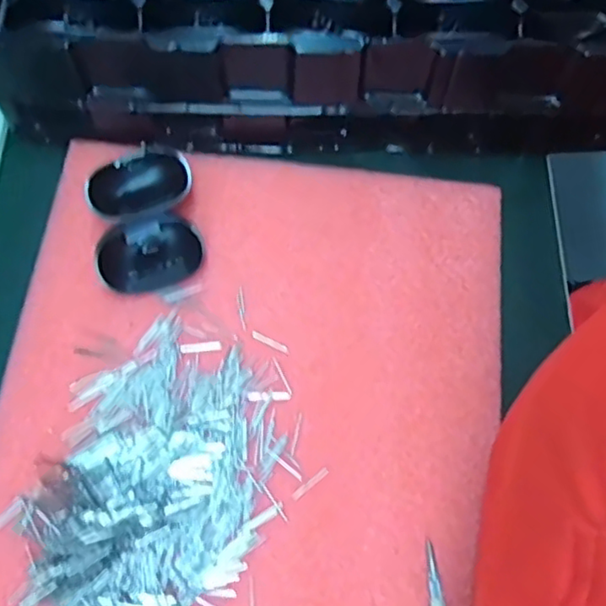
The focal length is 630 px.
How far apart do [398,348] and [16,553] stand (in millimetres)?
217

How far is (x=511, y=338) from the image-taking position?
36.2cm

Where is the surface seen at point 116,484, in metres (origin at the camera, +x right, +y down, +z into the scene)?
(-0.093, 0.090, 0.311)

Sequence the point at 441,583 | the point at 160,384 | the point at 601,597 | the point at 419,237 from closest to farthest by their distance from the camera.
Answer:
the point at 601,597
the point at 441,583
the point at 160,384
the point at 419,237

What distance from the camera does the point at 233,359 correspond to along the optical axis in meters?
0.338

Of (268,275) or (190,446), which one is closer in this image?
(190,446)

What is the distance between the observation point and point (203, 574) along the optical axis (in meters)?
0.299

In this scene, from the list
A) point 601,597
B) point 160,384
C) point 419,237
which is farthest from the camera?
point 419,237

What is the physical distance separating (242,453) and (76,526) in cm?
8.6

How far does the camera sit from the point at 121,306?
349 mm

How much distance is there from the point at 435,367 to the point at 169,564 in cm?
16.8

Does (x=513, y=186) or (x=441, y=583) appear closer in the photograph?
(x=441, y=583)

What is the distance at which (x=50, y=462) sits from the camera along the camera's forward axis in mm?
316

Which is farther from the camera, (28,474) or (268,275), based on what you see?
(268,275)

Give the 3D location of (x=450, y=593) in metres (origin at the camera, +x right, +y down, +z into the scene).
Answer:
(0.070, 0.138, 0.297)

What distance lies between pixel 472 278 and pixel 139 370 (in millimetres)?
193

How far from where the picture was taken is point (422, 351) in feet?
1.133

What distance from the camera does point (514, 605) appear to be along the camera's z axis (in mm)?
218

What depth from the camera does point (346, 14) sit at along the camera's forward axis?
1.200 feet

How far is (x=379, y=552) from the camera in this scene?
30.4cm

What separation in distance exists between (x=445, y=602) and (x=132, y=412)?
0.589ft

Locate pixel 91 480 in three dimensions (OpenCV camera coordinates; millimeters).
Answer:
(-106, 89, 314)

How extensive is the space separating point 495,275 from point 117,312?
0.215m
